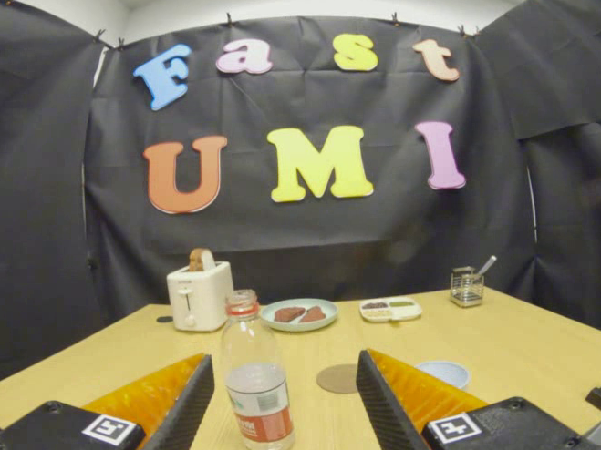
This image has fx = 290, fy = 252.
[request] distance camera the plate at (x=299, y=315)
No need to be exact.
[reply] It's about 0.78 meters away.
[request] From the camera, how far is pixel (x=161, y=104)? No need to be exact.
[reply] Roughly 1.02 meters from the viewpoint.
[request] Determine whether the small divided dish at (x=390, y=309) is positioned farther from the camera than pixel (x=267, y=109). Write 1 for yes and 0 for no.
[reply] 0
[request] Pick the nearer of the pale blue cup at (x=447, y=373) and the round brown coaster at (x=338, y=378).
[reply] The pale blue cup, by the look of it.
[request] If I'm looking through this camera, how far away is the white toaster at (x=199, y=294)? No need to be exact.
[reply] 0.66 meters, roughly.
